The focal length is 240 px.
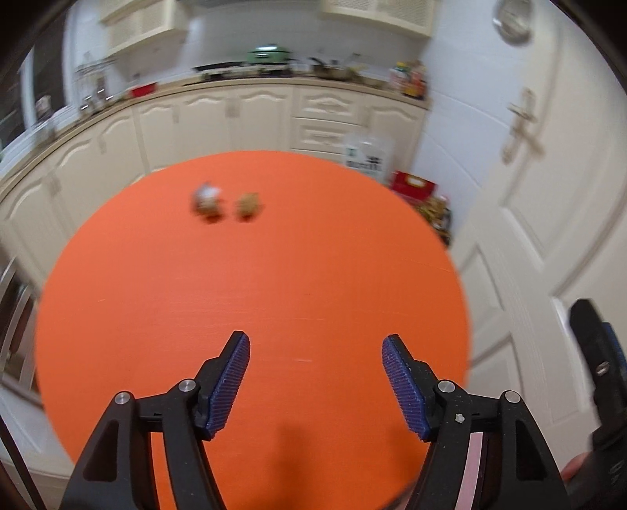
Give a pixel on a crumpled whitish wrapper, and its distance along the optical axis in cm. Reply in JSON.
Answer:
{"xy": [207, 198], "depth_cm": 29.5}

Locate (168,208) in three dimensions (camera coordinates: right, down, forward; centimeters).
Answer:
(-22.0, -10.0, 31.6)

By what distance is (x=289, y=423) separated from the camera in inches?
6.21

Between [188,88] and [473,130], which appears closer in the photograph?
[473,130]

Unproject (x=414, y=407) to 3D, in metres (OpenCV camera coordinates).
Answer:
(0.037, 0.049, 0.076)

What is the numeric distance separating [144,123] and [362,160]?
1605 millimetres

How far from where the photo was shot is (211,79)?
123.0cm

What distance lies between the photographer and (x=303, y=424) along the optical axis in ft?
0.519

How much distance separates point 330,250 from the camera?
0.280 meters

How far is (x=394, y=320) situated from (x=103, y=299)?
12.51 inches

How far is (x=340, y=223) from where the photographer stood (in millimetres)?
316

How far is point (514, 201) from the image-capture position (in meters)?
0.407

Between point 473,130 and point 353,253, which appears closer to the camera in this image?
point 353,253

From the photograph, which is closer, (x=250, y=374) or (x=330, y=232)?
(x=250, y=374)

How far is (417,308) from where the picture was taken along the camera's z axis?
23.6 cm

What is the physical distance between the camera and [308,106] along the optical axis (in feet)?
4.062

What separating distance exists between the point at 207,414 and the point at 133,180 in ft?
6.263

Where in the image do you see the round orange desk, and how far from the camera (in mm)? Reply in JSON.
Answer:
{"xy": [274, 298], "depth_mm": 231}

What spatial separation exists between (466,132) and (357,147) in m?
0.720
